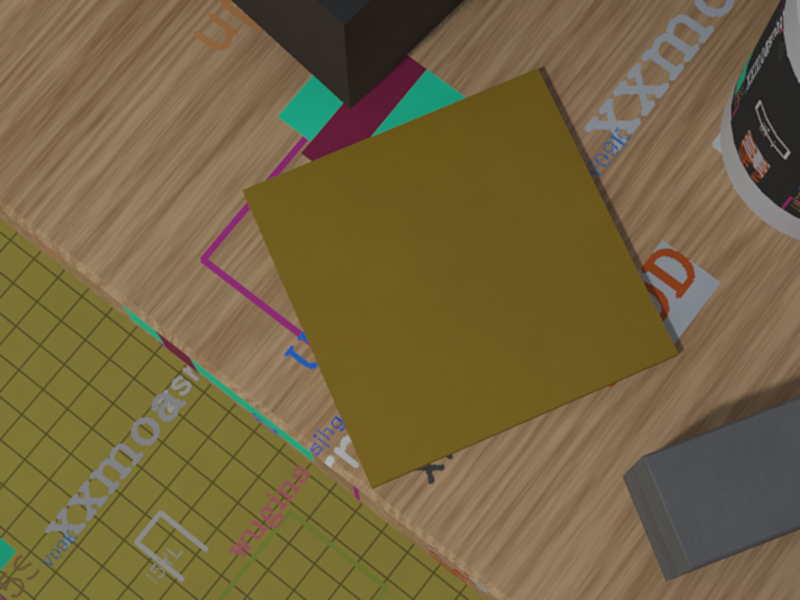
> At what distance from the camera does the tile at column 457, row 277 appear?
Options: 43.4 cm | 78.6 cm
43.4 cm
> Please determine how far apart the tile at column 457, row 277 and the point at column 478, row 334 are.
1.7 cm
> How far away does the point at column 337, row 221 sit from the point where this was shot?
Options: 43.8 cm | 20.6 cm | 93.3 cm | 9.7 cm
43.8 cm
